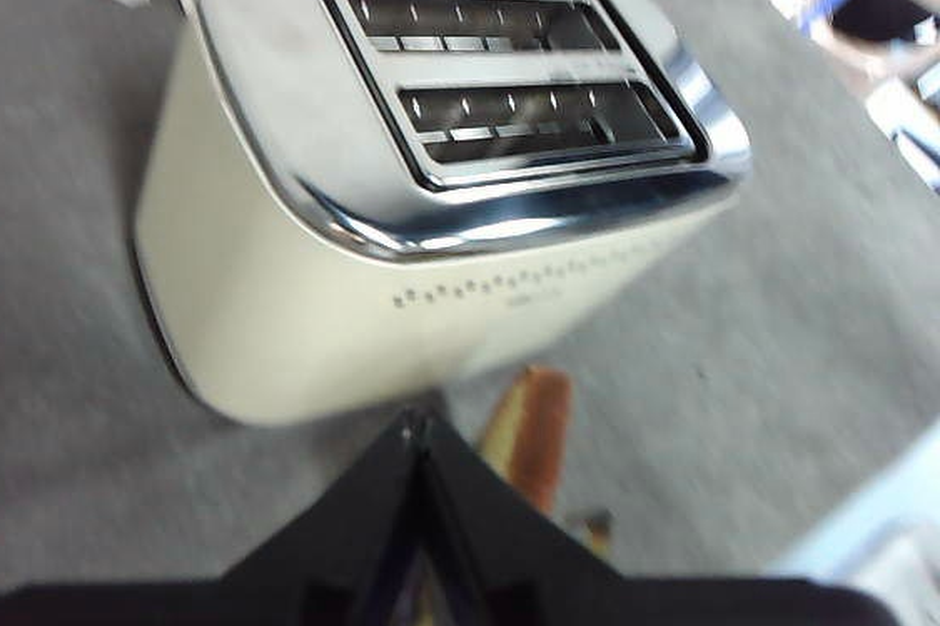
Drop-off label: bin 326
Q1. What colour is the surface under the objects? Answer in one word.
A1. Grey

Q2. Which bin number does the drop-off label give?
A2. Bin 326

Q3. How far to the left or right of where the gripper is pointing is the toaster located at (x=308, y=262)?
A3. 0.037 meters left

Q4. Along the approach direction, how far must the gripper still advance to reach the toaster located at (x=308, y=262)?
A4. 0.129 meters

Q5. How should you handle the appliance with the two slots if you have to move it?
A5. Hold it steadily by its sides, keep clear of the slots, and make sure it is unplugged and cool first.

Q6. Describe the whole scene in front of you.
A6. A cream toaster with a shiny metal top and two slots stands on a grey surface. A brown and yellowish object that looks like a slice of bread is near the dark gripper at the bottom of the view. Some blurry, pale objects are visible at the right edge.

